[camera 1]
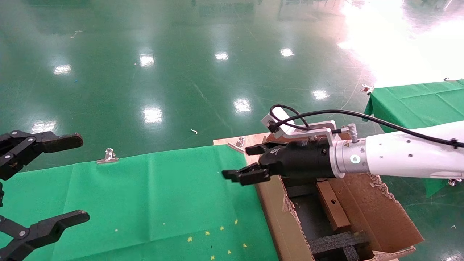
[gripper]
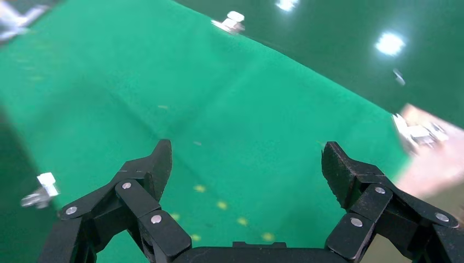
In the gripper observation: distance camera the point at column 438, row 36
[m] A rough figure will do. Looks like 0.48 meters.
